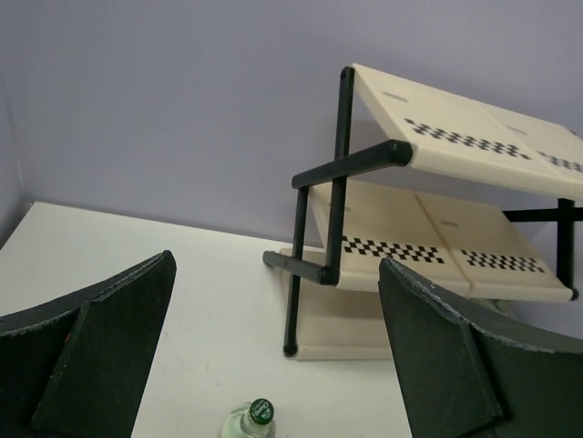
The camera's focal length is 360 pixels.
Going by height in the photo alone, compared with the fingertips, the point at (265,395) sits lower.
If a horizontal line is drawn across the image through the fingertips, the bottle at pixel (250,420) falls below it.
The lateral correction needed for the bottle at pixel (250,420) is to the left.
